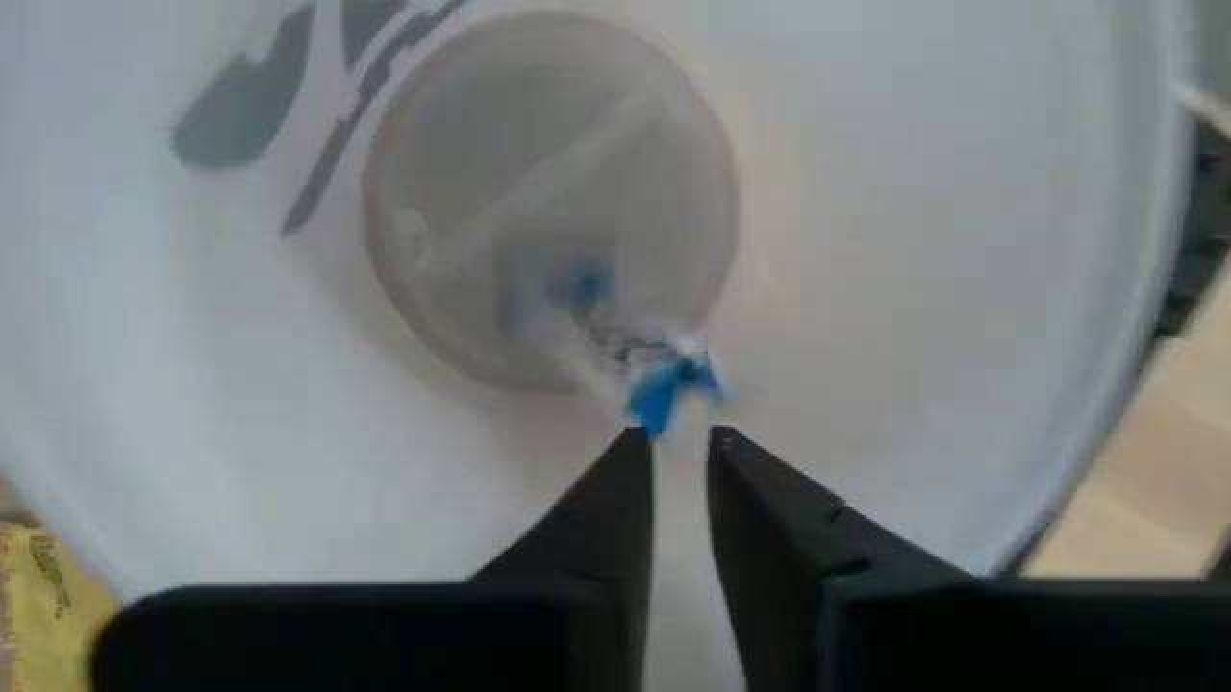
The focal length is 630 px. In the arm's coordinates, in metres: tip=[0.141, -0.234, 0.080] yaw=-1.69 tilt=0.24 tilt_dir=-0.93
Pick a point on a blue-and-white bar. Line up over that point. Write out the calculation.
Blue-and-white bar: pixel (635, 366)
Spot straight below the gripper: (613, 352)
Error right in the picture ≈ 0.008 m
Error up in the picture ≈ -0.004 m
Picture right, in the arm's axes = (cos(yaw), sin(yaw)) = (cos(-1.69), sin(-1.69)) = (-0.119, -0.993)
Picture up, in the arm's axes = (-sin(yaw), cos(yaw)) = (0.993, -0.119)
Move = error right * picture right + error up * picture up = 0.008 * (-0.119, -0.993) + (-0.004) * (0.993, -0.119) = (-0.005, -0.007) m
Goal = tip + move = (0.141, -0.234) + (-0.005, -0.007) = (0.136, -0.241) m
Distance to move = sqrt((-0.005)^2 + (-0.007)^2) = 0.009 m
Lined up to begin with (within 0.02 m)? 0.009 < 0.02, so yes
